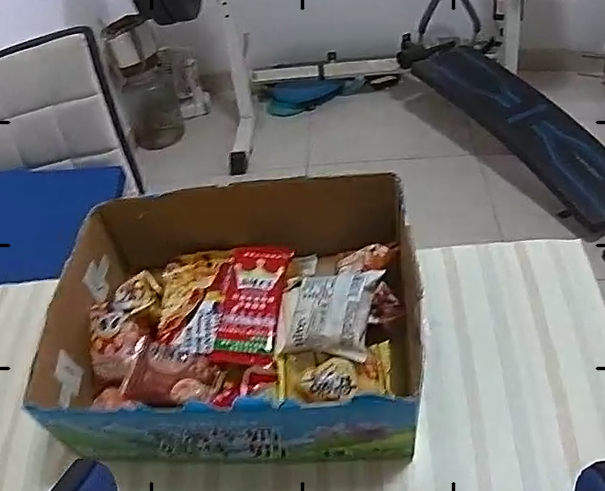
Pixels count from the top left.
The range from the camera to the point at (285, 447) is 436 millimetres.
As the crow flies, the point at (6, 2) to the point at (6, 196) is 598 millimetres.
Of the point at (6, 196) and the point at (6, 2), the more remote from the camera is the point at (6, 2).
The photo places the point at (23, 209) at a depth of 1083 millimetres.
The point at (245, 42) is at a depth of 2075 millimetres.
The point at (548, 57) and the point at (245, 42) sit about 1225 millimetres from each other.
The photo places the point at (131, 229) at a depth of 602 millimetres.
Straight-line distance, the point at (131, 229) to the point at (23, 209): 626 millimetres.
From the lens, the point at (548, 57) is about 2117 millimetres away.
